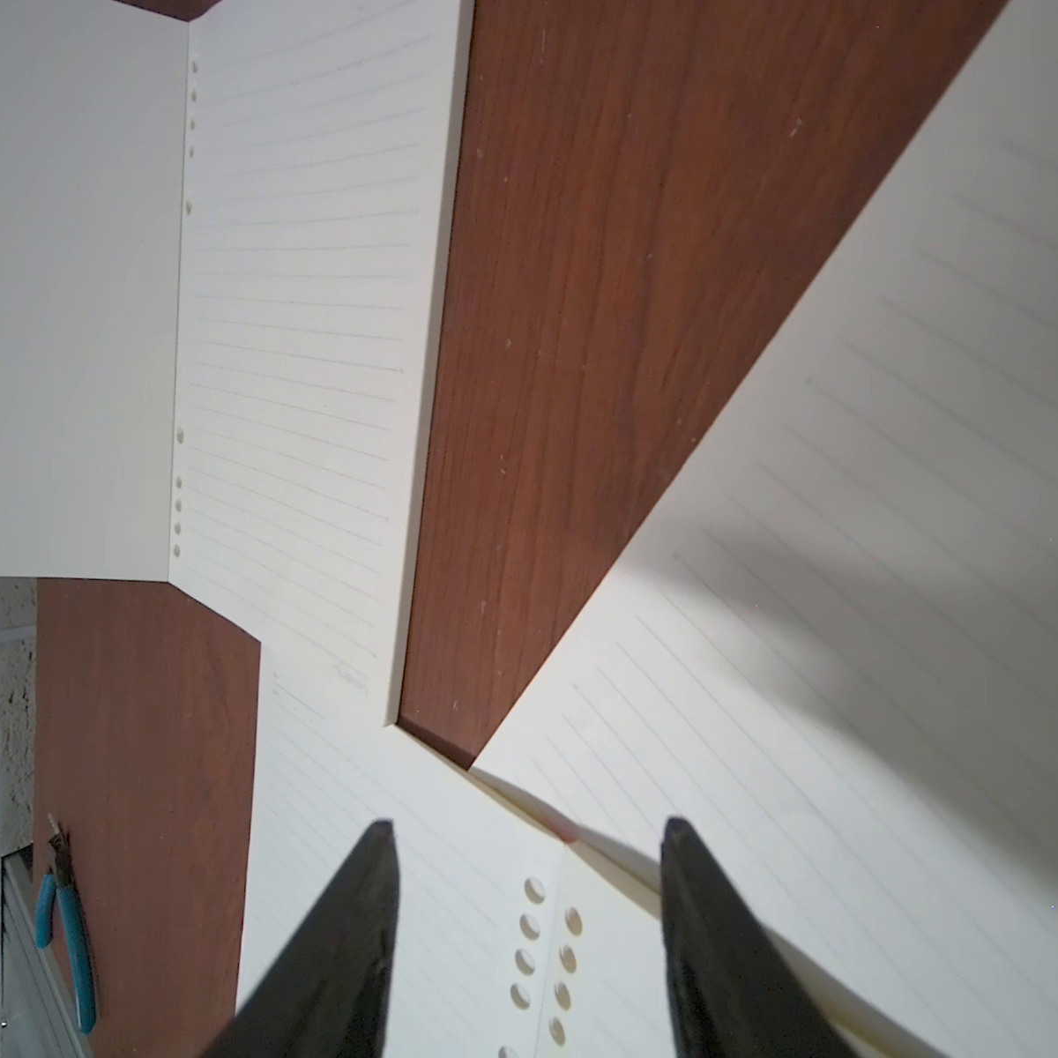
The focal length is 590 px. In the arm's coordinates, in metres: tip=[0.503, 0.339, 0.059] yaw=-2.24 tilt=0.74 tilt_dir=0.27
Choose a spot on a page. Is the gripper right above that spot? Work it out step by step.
Page: pixel (987, 637)
Spot straight below the gripper: (658, 769)
Offset right in the picture ≈ 0.055 m
Offset up in the picture ≈ 0.035 m
Picture right, in the arm's axes = (cos(yaw), sin(yaw)) = (cos(-2.24), sin(-2.24)) = (-0.620, -0.784)
Picture up, in the arm's axes = (-sin(yaw), cos(yaw)) = (0.784, -0.620)
Move = offset right * picture right + offset up * picture up = 0.055 * (-0.620, -0.784) + 0.035 * (0.784, -0.620) = (-0.007, -0.065) m
Target = tip + move = (0.503, 0.339) + (-0.007, -0.065) = (0.496, 0.274) m
Length of the move = sqrt((-0.007)^2 + (-0.065)^2) = 0.065 m
Lined up (within 0.02 m)? 0.065 >= 0.02, so no
